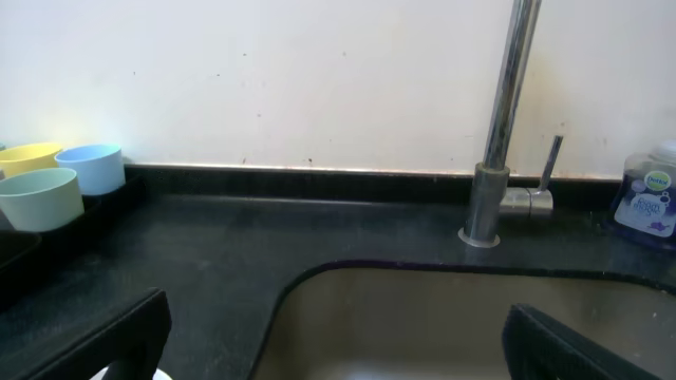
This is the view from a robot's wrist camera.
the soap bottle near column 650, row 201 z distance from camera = 405 millimetres.
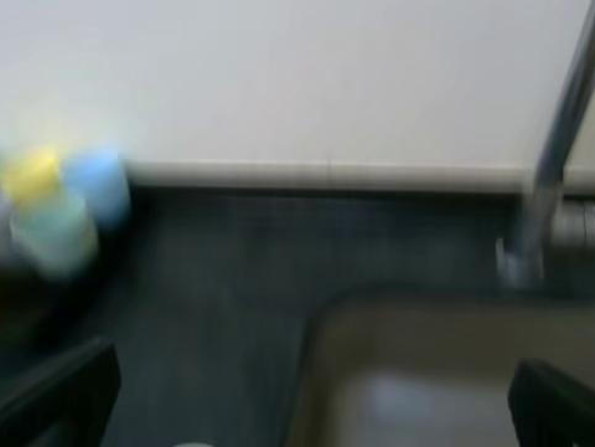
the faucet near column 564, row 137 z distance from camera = 340 millimetres.
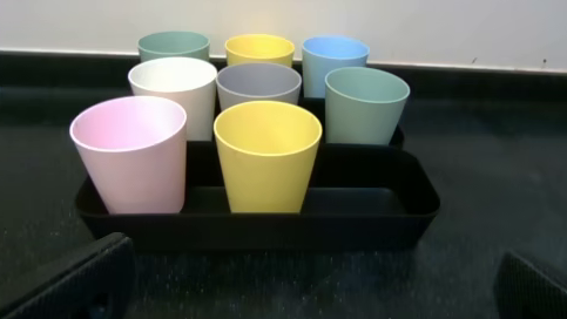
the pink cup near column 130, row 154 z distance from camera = 232 millimetres.
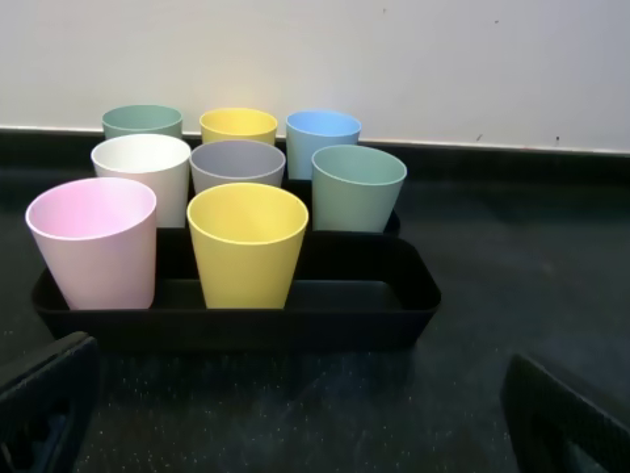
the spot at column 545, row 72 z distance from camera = 492 millimetres.
